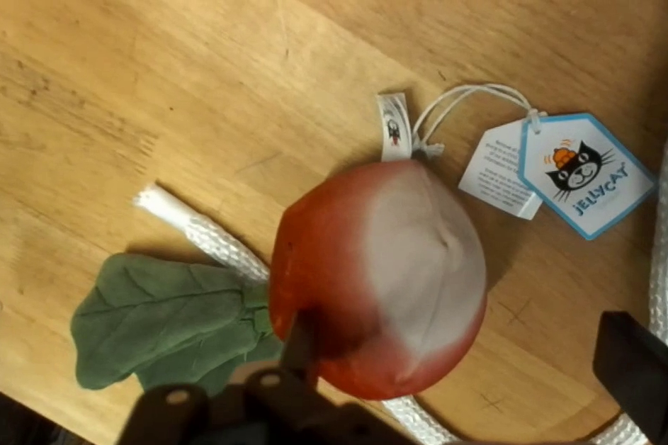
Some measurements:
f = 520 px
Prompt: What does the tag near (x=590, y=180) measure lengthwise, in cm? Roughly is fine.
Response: 4

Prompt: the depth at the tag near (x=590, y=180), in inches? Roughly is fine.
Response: 7

